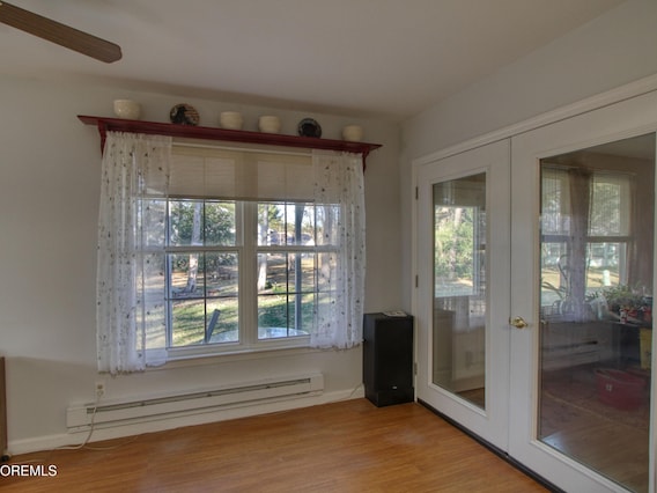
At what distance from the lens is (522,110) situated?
7.50ft

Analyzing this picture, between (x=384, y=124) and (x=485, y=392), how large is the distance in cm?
239

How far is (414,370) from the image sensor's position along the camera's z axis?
10.7 ft

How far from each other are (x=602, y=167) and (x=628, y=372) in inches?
40.9

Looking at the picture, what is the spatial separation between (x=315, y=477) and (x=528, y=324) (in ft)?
5.27

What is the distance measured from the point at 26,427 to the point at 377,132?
3566 millimetres

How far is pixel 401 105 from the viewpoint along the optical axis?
9.87ft

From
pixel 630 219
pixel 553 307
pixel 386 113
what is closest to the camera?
pixel 630 219

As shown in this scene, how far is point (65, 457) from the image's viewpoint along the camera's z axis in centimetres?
233

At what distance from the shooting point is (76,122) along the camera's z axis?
8.13ft

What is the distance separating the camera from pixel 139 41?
1.96m

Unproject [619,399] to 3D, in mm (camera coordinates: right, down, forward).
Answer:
(1477, 780, 1892)

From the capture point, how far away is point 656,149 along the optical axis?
5.49 ft

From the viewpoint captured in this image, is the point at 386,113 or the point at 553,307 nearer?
the point at 553,307

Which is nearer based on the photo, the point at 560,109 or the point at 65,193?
the point at 560,109

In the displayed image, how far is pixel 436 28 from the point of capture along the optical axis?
1924mm

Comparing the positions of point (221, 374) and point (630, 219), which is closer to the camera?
point (630, 219)

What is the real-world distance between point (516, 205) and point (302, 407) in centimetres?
230

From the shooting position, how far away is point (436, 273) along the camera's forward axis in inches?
122

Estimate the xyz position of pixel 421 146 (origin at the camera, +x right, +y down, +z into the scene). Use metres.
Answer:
(0.81, -0.88, 3.18)

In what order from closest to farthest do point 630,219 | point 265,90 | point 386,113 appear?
point 630,219 < point 265,90 < point 386,113

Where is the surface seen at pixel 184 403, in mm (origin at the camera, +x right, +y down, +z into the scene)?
(-1105, 1199, 2699)

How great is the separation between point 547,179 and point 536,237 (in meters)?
0.35
